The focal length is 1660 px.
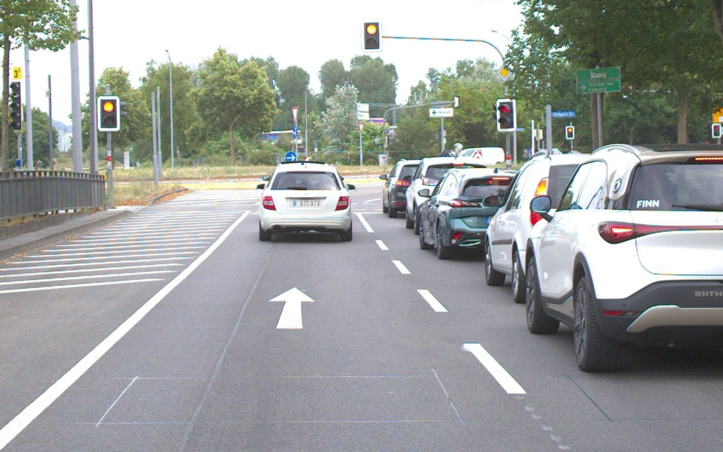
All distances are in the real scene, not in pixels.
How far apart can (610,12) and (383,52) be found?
20.8 m

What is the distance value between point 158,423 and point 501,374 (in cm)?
314

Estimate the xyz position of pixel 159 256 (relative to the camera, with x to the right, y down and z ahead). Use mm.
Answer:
(-3152, 472, 25898)

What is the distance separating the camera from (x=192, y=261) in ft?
80.6

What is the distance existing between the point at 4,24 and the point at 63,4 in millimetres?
1187

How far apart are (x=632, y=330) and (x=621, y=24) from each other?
20.1 metres

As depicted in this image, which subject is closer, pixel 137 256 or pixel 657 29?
pixel 137 256

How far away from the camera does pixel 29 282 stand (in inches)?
809

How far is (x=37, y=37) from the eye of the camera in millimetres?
33035

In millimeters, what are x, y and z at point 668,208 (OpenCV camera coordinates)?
(2111, -123, 11479)

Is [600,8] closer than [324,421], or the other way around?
[324,421]

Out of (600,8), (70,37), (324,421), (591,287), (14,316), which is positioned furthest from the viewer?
(70,37)

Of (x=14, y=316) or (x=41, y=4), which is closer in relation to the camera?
(x=14, y=316)

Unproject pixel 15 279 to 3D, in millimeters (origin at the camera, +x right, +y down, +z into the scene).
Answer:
(-4420, 676, 21155)

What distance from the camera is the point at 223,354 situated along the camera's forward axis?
13.1 metres

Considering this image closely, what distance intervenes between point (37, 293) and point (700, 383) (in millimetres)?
9633

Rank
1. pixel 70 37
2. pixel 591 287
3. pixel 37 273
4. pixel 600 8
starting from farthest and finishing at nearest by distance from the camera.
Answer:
1. pixel 70 37
2. pixel 600 8
3. pixel 37 273
4. pixel 591 287

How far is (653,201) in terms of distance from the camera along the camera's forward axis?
1151cm

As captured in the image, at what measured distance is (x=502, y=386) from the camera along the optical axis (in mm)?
11077

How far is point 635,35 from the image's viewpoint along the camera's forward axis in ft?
102

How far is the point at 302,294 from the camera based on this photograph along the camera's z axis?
18843 mm

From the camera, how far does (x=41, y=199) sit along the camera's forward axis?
1253 inches

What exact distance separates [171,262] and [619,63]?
12046 millimetres
